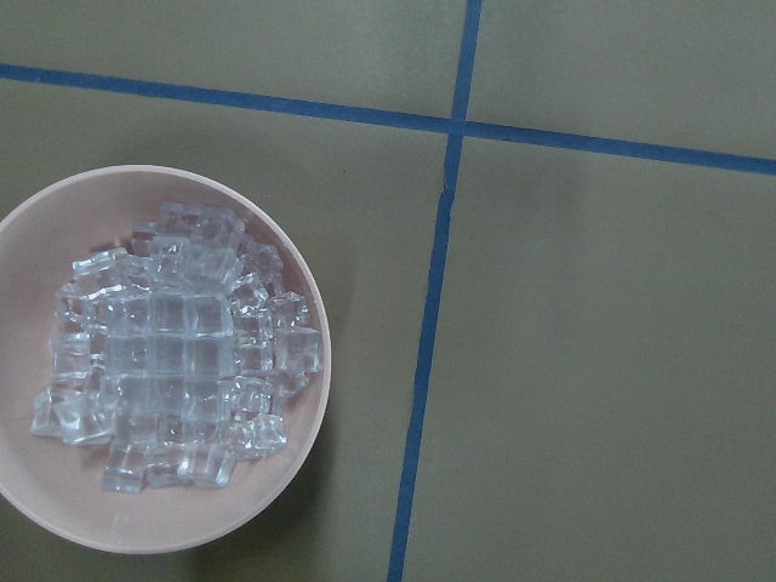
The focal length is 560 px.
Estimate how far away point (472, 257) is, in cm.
38.0
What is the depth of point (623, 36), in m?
0.375
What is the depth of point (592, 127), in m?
0.376
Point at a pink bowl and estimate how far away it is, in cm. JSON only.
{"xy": [85, 212], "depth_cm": 31.6}
